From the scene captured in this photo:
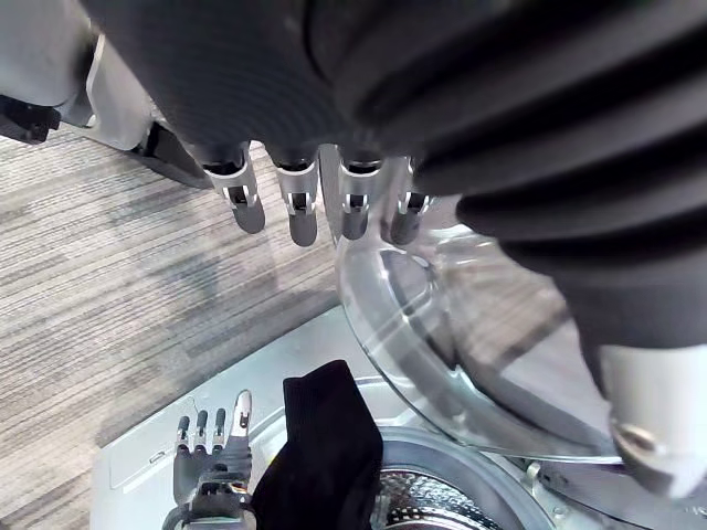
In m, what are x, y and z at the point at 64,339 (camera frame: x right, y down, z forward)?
(-0.460, 0.099, 0.516)

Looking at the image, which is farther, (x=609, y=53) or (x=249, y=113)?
(x=249, y=113)

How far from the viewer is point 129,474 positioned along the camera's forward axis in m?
0.450

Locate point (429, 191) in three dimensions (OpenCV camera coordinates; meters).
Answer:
(0.016, -0.020, 0.081)

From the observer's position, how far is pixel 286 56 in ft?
0.201

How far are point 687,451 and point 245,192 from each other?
0.159 m

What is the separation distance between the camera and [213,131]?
0.083 metres

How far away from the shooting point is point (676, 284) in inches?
2.41

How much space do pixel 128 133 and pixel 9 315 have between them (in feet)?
1.230

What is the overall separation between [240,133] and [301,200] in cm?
6.7

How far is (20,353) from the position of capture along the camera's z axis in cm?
49.5

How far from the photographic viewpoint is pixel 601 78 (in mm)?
49

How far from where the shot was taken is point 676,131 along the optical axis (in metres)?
0.049

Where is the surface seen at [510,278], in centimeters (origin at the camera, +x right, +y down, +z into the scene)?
(9.1, 0.2, 20.5)

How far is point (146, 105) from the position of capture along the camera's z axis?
321mm

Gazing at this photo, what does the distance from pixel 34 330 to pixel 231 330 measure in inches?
10.98

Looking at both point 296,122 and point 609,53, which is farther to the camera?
point 296,122

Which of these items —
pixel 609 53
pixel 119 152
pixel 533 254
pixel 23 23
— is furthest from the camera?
pixel 119 152

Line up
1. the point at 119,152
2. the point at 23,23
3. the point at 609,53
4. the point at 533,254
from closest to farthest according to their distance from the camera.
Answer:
the point at 609,53 < the point at 533,254 < the point at 23,23 < the point at 119,152

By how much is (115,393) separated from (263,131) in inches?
26.60

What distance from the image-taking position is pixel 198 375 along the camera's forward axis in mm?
569

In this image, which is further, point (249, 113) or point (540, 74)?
point (249, 113)

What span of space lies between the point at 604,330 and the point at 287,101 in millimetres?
87
